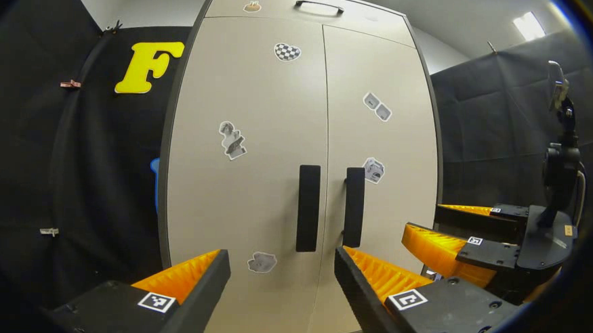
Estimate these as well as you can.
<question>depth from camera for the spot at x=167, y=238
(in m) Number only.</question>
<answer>0.273</answer>
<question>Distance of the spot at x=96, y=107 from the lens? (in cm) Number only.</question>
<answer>56.9</answer>
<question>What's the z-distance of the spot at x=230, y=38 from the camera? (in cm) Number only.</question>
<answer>32.9</answer>
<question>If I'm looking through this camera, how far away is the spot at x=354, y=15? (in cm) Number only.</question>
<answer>40.1</answer>
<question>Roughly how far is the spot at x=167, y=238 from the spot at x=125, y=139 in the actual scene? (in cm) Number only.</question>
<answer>62.4</answer>
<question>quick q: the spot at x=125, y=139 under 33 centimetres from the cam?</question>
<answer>Nope</answer>
